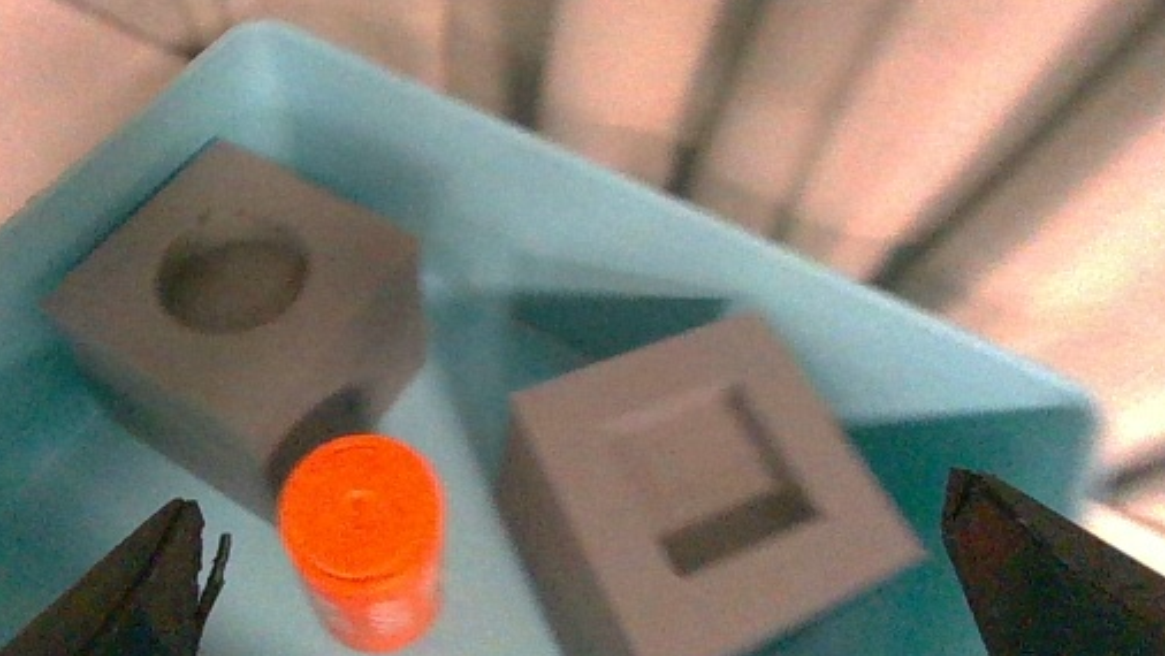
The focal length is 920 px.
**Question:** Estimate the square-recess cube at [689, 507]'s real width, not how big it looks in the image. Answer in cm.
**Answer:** 11.0

